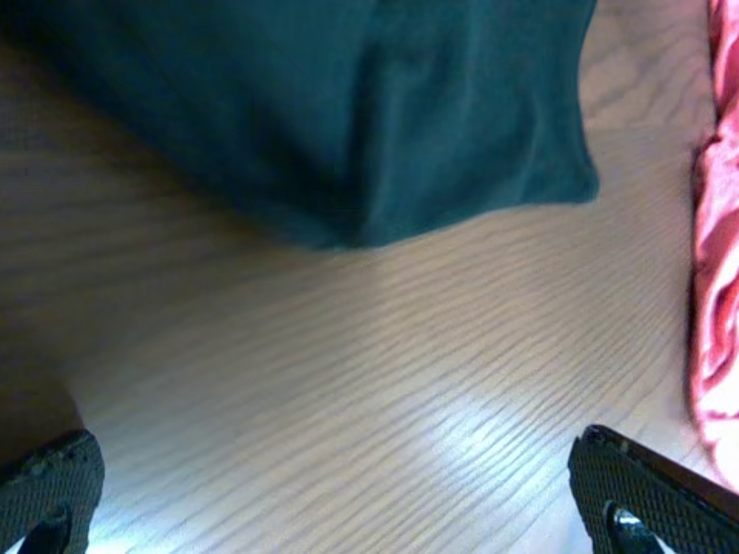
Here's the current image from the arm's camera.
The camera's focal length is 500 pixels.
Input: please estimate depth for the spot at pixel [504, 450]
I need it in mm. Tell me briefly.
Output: Its depth is about 203 millimeters.
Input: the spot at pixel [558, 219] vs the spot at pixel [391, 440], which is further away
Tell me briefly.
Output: That would be the spot at pixel [558, 219].
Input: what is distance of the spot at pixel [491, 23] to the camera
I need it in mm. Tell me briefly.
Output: I'd estimate 198 millimeters.
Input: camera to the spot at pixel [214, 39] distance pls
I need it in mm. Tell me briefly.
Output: It's roughly 117 millimeters from the lens.
